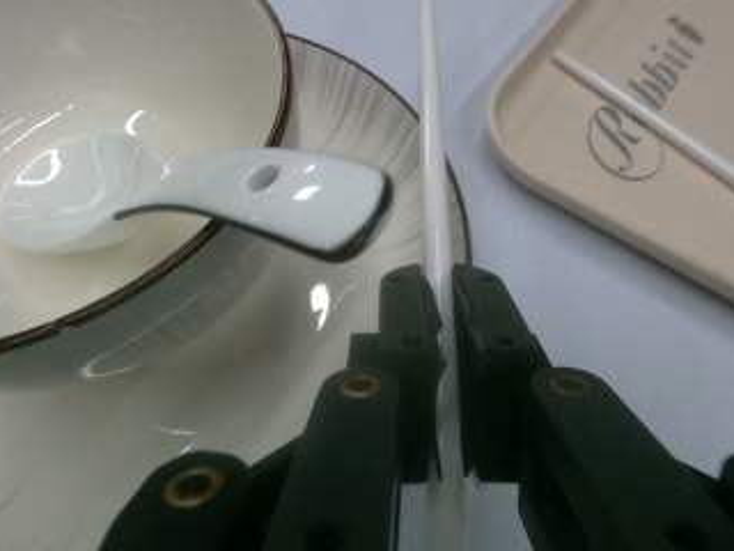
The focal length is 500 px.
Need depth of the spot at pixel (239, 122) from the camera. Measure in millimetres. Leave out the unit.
131
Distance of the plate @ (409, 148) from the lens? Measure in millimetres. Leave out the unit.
158
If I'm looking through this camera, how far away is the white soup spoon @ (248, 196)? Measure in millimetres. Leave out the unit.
79
